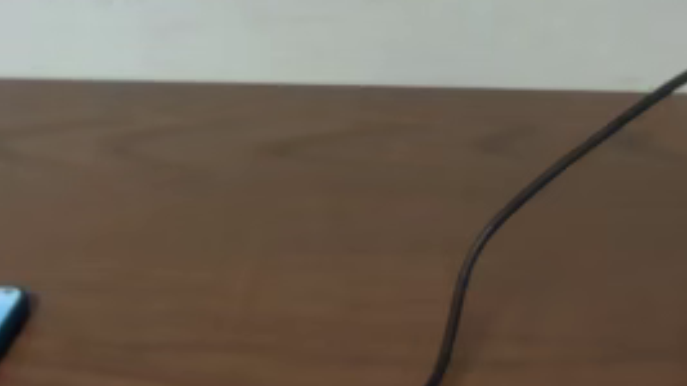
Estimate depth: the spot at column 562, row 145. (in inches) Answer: 20.6 inches.
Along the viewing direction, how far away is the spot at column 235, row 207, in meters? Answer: The camera is 0.477 meters from the spot at column 235, row 207.
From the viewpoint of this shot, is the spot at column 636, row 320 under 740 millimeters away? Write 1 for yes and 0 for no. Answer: 1
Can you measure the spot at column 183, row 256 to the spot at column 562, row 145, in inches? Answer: Estimated: 9.6 inches.
